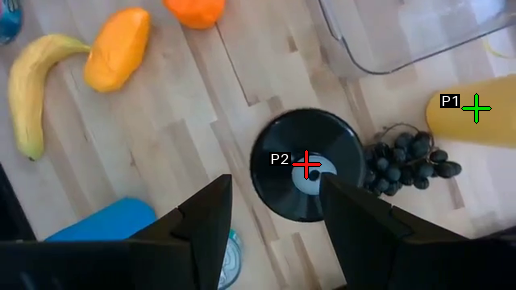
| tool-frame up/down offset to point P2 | Up: 1 mm |
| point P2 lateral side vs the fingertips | Right |
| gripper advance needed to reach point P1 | 157 mm |
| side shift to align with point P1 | Right: 207 mm |
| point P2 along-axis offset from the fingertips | 20 mm |
